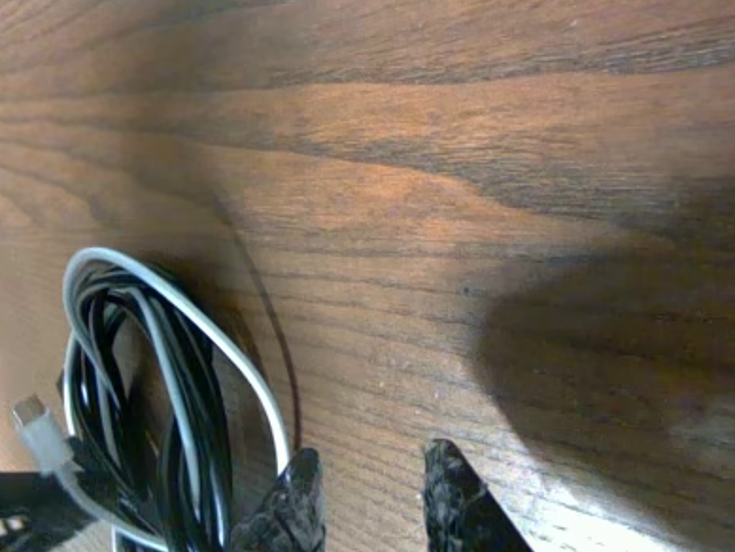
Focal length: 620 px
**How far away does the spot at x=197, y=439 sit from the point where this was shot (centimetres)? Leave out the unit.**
15.8

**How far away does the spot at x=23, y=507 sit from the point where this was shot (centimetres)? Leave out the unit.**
18.6

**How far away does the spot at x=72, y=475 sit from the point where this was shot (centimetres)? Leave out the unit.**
19.6

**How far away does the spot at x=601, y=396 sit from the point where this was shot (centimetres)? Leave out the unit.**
9.1

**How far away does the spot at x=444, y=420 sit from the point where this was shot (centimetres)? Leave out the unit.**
11.4

